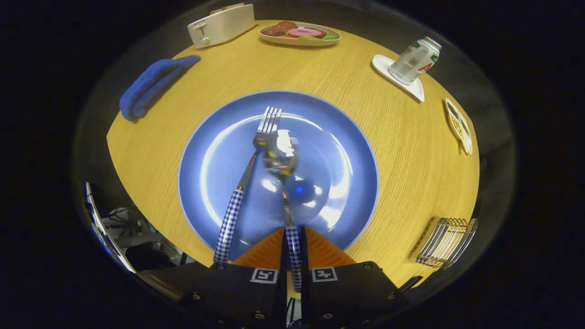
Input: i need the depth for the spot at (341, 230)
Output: 5.6 inches
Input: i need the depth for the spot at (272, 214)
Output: 6.0 inches
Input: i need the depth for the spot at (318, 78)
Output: 7.1 inches
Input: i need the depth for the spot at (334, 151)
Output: 6.5 inches
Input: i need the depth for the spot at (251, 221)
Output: 5.8 inches
